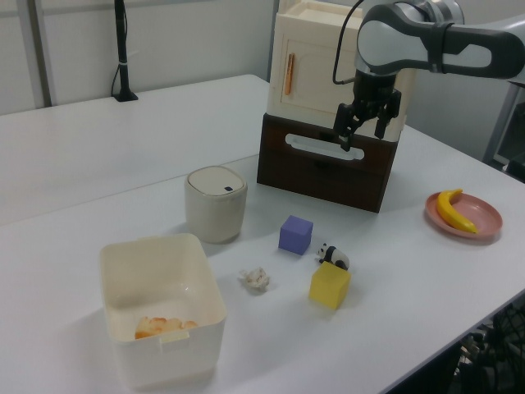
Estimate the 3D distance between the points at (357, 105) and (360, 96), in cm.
2.1
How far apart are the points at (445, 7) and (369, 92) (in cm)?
20.2
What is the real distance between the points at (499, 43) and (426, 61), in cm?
10.3
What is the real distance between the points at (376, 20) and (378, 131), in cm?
34.6
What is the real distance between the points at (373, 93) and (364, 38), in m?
0.184
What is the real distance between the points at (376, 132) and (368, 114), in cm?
10.2
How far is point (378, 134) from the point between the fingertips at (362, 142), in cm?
4.5
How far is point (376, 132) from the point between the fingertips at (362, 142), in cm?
4.5
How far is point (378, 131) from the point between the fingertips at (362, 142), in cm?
4.6
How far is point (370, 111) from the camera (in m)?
0.965
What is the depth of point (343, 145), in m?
1.007
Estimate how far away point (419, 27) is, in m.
0.702
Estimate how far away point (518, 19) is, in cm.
63.8
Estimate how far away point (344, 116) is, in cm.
95.3
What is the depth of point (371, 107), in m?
0.973
